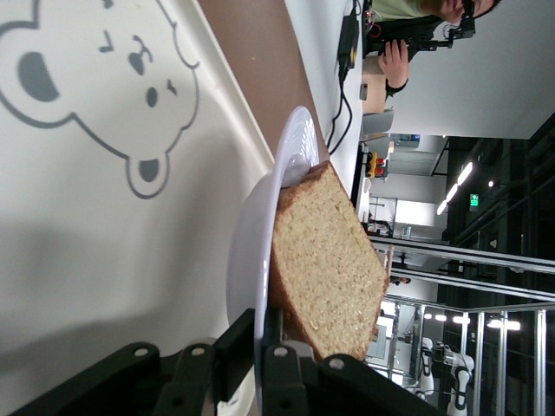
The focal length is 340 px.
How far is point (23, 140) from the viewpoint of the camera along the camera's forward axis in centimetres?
12.0

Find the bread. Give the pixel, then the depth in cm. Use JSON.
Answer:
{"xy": [329, 261], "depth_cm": 20.8}

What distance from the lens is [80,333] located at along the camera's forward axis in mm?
152

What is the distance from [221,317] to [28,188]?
205 mm

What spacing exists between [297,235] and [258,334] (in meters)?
0.069

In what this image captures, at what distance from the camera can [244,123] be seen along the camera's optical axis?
0.288m

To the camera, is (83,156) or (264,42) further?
(264,42)

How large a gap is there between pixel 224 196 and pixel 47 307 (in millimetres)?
158

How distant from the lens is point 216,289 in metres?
0.281

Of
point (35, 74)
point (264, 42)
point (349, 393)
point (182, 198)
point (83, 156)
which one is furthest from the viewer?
point (264, 42)

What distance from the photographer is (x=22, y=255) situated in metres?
0.124

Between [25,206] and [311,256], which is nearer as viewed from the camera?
[25,206]

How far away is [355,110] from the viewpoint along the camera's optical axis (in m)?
1.203

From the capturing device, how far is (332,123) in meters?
0.773

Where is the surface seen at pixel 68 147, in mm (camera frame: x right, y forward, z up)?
(-87, 137, 26)

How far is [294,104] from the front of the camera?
1.467 ft

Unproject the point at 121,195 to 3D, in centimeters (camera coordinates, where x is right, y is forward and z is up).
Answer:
(-8.0, 16.9, 0.8)

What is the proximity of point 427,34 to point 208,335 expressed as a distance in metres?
1.376
